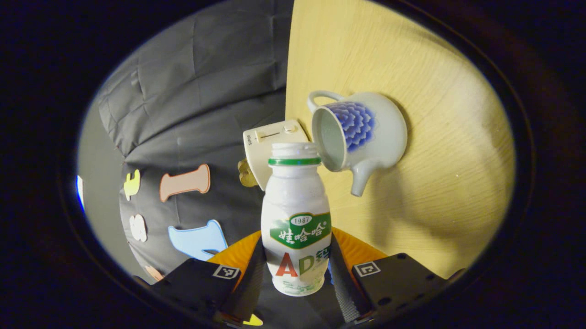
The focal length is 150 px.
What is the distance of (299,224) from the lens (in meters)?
0.085

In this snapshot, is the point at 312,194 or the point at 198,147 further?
the point at 198,147

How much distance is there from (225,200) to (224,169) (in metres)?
0.139

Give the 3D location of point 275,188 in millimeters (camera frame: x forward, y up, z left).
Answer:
(93, -16, 11)

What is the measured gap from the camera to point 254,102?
1.727 ft

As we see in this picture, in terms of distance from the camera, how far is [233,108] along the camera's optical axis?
0.513 metres

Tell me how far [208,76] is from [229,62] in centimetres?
12.0

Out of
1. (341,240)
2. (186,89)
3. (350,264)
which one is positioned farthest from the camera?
(186,89)

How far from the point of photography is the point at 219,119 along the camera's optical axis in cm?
51.7

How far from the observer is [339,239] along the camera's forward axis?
0.106 meters

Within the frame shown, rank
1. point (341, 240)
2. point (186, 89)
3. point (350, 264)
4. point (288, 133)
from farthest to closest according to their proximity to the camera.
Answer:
1. point (186, 89)
2. point (288, 133)
3. point (341, 240)
4. point (350, 264)

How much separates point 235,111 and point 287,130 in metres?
0.361

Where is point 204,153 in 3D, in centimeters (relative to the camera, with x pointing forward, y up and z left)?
(52.4, 6.1, 36.6)

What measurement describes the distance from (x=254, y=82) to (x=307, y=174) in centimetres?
59.6

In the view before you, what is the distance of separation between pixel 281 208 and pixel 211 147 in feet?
1.849

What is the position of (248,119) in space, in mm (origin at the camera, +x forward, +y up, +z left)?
(535, 209, 177)

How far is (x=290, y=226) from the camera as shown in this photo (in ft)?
0.278

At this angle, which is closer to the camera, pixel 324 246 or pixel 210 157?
pixel 324 246

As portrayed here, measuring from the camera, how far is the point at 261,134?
0.278m

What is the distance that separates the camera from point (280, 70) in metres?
0.500

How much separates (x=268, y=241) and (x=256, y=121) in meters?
0.537

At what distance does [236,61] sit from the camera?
17.95 inches
